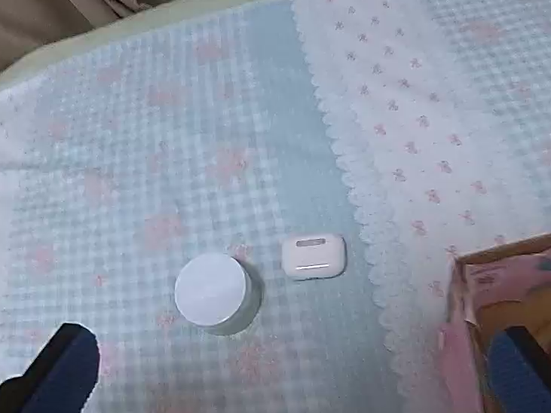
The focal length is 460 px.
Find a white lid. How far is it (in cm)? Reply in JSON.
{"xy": [212, 287], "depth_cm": 38.7}
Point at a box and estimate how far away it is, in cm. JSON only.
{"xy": [521, 283], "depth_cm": 32.1}
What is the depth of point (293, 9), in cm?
59.5
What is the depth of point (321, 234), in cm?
41.5
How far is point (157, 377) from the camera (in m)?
0.39
